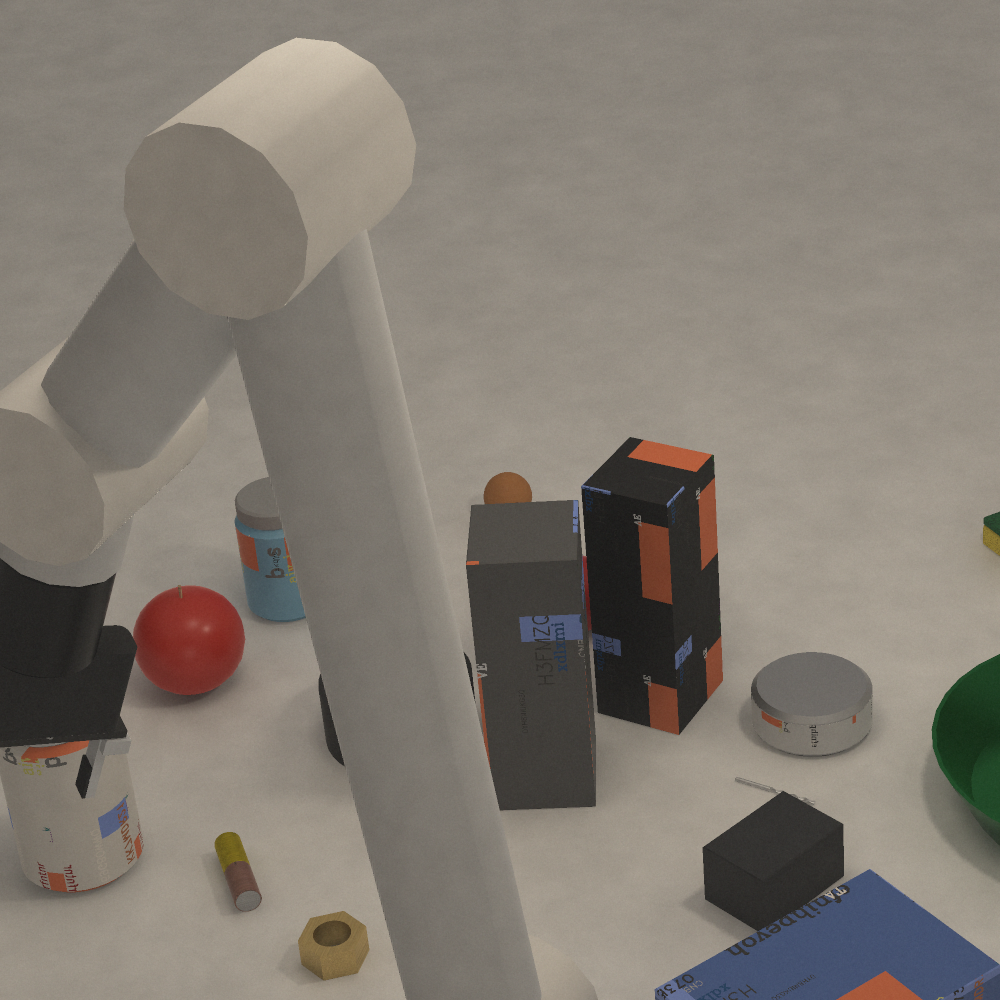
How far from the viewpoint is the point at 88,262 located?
8.200 feet

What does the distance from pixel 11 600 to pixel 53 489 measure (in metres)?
0.10

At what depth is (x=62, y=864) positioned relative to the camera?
1.63 metres

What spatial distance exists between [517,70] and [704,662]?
1.26m

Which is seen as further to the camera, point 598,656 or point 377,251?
point 377,251

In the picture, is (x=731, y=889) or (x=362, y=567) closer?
(x=362, y=567)

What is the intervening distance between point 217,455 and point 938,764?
29.21 inches

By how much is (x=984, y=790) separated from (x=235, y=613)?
0.56 m

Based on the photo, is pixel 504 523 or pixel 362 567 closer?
pixel 362 567

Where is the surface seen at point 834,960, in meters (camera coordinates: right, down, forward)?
(0.194, 0.267, 1.423)

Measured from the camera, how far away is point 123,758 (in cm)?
163.1

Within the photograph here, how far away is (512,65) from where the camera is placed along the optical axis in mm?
2868

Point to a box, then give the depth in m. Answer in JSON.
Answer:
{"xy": [653, 583], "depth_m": 1.684}

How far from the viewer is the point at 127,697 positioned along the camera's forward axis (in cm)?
183.9

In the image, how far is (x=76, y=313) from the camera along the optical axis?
94.53 inches

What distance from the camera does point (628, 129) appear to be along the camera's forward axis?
2680 mm

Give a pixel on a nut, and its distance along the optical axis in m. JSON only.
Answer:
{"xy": [330, 935], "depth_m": 1.579}

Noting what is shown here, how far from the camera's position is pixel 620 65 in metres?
2.84

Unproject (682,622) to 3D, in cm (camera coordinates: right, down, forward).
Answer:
(12.7, 8.5, 170.7)
